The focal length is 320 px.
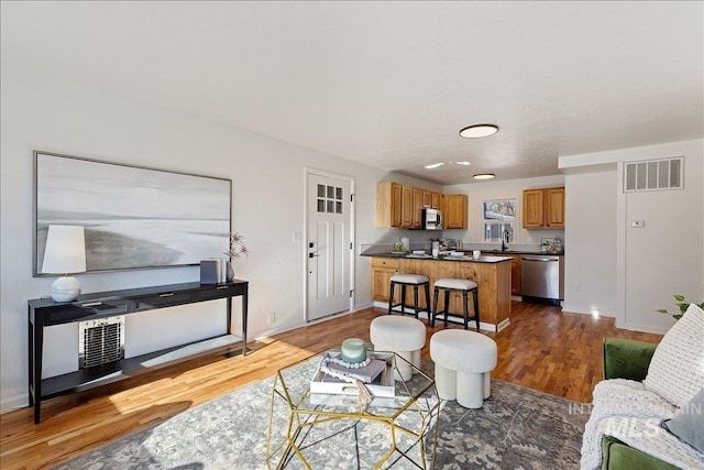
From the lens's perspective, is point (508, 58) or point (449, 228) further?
point (449, 228)

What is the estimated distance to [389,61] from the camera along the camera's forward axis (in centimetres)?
213

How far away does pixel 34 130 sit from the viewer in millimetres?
2338

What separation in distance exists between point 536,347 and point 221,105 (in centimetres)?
410

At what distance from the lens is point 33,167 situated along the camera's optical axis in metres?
2.32

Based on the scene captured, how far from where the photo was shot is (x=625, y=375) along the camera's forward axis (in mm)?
1827

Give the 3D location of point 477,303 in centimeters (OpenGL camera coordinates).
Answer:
(165, -89, -415)

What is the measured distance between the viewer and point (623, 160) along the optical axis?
4301 mm

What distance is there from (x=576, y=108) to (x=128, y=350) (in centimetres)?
455

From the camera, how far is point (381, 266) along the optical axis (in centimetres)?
535

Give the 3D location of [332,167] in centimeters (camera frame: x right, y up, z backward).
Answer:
(-29, 100, -470)

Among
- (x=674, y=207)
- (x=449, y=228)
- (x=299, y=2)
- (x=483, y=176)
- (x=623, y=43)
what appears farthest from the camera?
(x=449, y=228)

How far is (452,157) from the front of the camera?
4.83 m

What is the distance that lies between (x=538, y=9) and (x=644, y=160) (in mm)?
3862

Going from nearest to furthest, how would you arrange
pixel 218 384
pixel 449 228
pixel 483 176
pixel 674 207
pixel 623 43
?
pixel 623 43
pixel 218 384
pixel 674 207
pixel 483 176
pixel 449 228

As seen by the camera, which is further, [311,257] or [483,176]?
[483,176]

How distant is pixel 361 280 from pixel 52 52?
14.1 feet

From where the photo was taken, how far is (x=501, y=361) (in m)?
3.13

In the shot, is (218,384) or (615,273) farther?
(615,273)

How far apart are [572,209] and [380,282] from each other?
334 cm

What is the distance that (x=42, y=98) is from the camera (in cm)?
237

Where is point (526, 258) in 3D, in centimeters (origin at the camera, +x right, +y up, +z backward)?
(322, -43, -586)

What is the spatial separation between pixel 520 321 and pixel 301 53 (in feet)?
14.7
